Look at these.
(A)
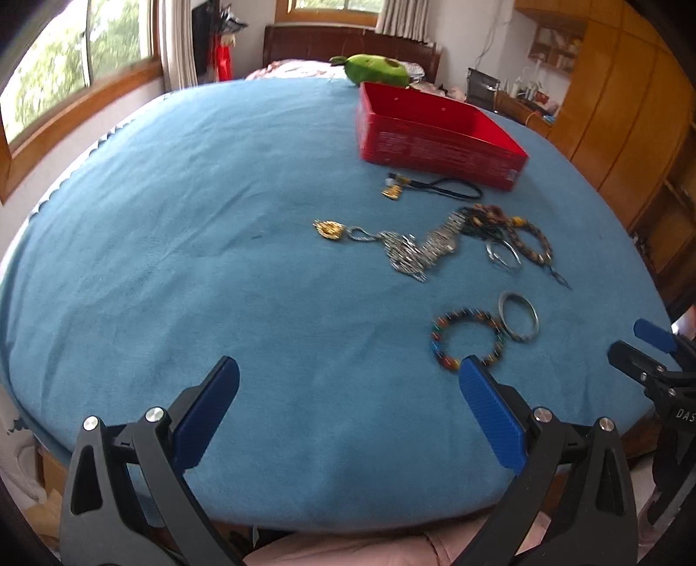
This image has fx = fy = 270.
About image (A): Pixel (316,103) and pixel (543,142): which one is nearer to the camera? pixel (316,103)
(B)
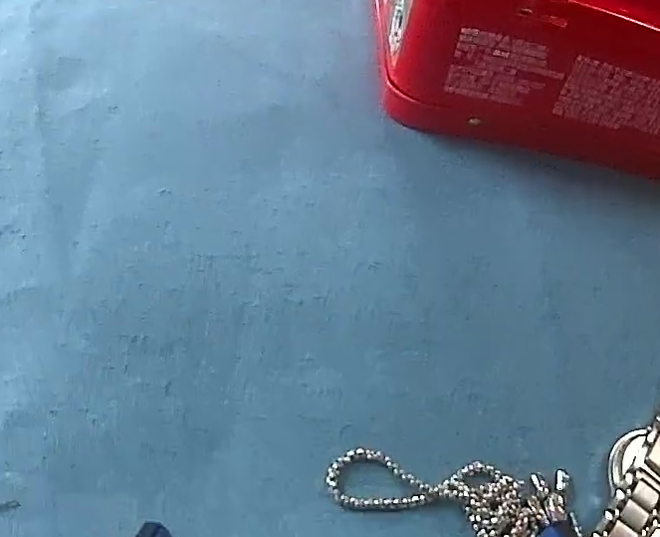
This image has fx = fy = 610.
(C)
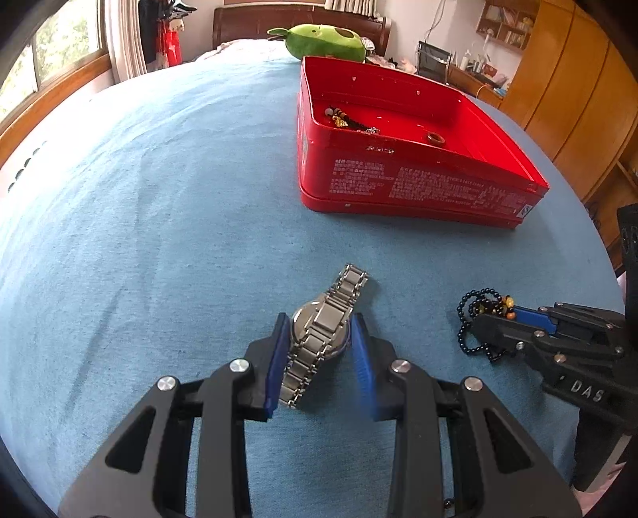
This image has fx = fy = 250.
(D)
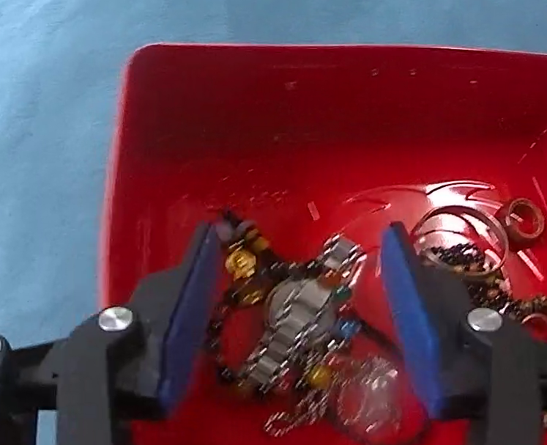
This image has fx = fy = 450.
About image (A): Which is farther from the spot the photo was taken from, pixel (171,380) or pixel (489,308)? pixel (489,308)
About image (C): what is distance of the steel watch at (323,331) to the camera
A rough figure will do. about 117mm
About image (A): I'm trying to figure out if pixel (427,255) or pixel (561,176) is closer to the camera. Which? pixel (427,255)
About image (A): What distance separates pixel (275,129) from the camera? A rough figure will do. about 367mm
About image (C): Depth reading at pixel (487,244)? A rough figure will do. about 192mm
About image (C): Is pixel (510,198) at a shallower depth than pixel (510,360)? no
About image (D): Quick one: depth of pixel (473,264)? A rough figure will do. about 212mm
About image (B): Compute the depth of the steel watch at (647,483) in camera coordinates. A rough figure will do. about 145mm
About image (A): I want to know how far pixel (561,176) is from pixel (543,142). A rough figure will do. about 306mm
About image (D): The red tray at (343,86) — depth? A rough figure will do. about 208mm
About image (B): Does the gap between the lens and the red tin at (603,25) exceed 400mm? no
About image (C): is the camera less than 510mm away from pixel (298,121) yes
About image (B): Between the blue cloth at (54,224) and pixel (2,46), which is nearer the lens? the blue cloth at (54,224)
